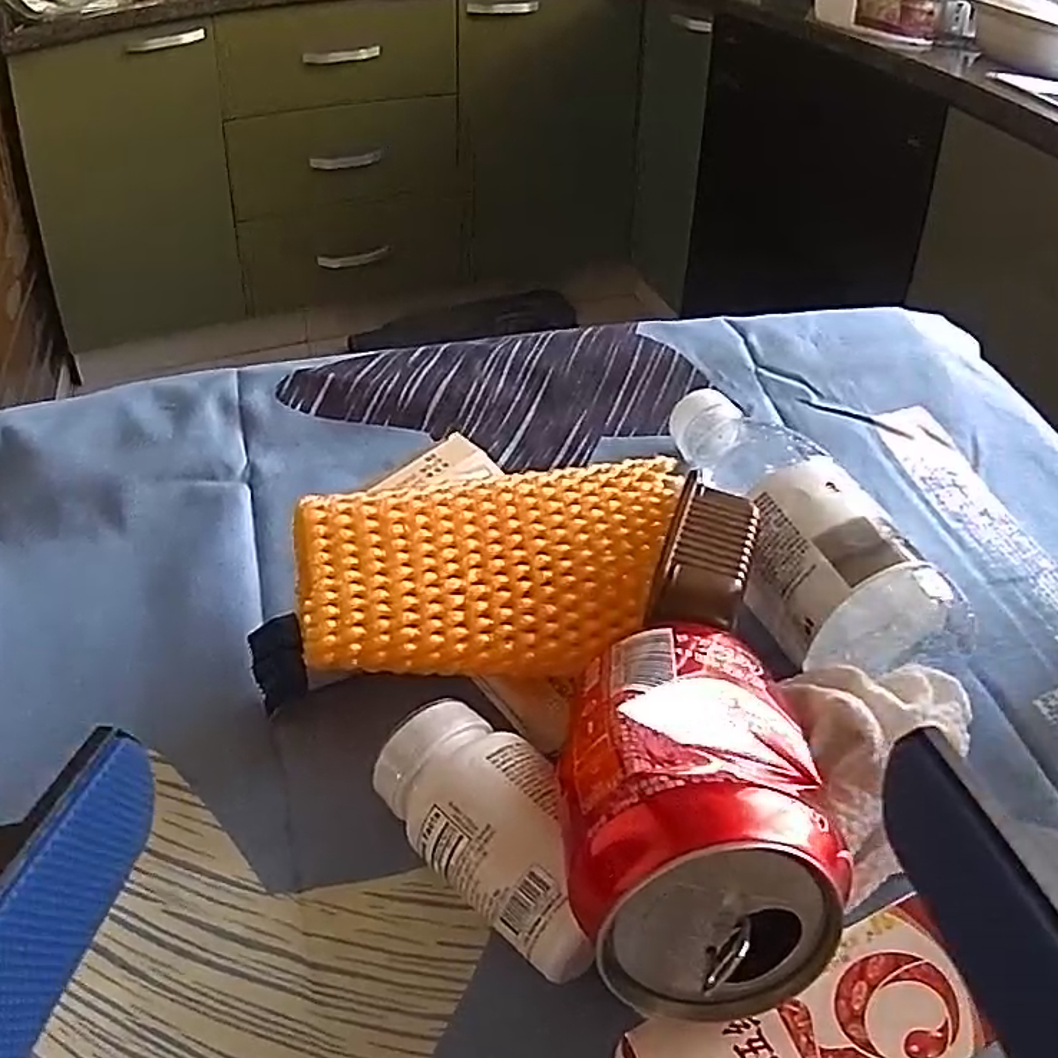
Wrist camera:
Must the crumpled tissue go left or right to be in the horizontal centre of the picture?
Left
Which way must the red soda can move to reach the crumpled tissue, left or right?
Right
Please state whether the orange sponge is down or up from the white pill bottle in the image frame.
Up
